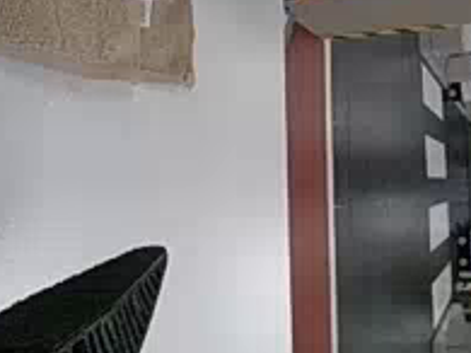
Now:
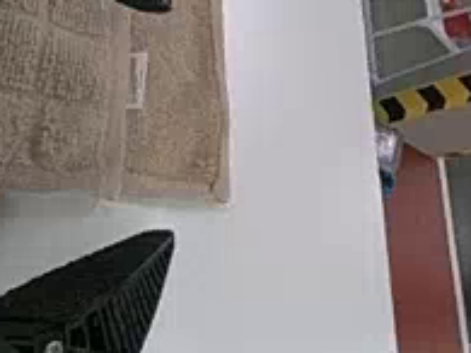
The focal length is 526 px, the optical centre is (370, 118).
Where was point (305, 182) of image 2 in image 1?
[238, 75]
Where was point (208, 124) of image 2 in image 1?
[183, 36]
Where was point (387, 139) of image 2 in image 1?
[279, 17]
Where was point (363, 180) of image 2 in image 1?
[275, 74]
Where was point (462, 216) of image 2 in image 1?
[341, 95]
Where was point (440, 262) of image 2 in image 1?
[317, 135]
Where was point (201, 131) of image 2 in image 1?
[179, 41]
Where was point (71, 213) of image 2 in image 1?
[113, 94]
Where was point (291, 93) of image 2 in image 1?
[231, 9]
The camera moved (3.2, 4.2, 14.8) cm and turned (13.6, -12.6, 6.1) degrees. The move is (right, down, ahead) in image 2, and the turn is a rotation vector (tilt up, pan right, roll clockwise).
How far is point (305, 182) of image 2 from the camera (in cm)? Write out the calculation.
Match in image 1: (238, 75)
Lens distortion: small
Without the rotation = (238, 75) rotated by (-13.6, 12.6, -6.1) degrees = (359, 208)
Disparity in x = 359 - 305 = 54 px
Pixels from centre = 359 - 370 = -11 px
Depth = (focal length * move right - pixels from centre * move ahead) / disparity = (526 * 3.2 - (-11) * 14.8) / 54 = (1683.2 - (-162.8)) / 54 = 1846 / 54 = 34.2 cm
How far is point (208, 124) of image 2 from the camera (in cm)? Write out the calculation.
Match in image 1: (183, 36)
Lens distortion: small
Without the rotation = (183, 36) rotated by (-13.6, 12.6, -6.1) degrees = (306, 176)
Disparity in x = 306 - 208 = 98 px
Pixels from centre = 306 - 370 = -64 px
Depth = (focal length * move right - pixels from centre * move ahead) / disparity = (526 * 3.2 - (-64) * 14.8) / 98 = (1683.2 - (-947.2)) / 98 = 2630.4 / 98 = 26.8 cm
